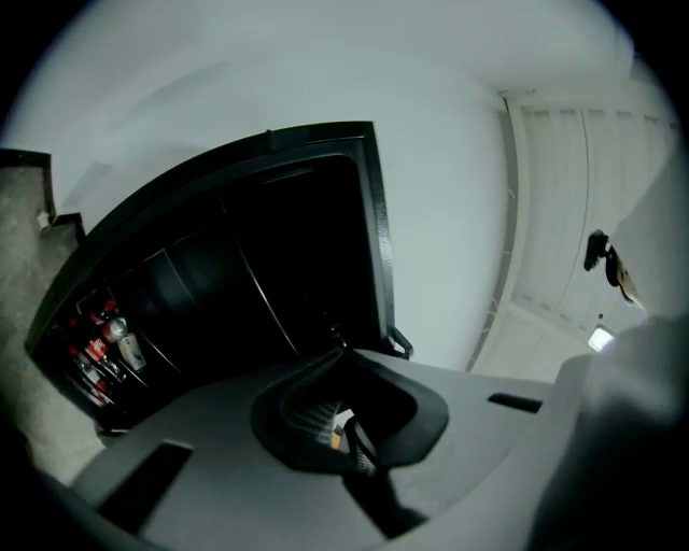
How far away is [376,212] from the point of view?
18.3 centimetres

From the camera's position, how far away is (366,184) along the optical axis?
0.164m

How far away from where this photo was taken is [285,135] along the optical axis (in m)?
0.114

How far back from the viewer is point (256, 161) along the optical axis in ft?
0.384

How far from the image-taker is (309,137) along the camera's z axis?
0.122m

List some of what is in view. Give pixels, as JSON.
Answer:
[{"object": "thin shelf", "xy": [263, 297]}]

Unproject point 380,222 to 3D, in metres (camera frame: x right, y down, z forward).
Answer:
(0.044, -0.064, 0.191)

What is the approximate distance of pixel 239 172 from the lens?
11.6 cm

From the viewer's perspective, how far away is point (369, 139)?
143 mm

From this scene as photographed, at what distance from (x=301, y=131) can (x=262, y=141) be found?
0.121ft

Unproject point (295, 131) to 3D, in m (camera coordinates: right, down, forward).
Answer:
(-0.044, -0.129, 0.115)

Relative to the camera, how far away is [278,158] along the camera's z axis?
0.402 feet
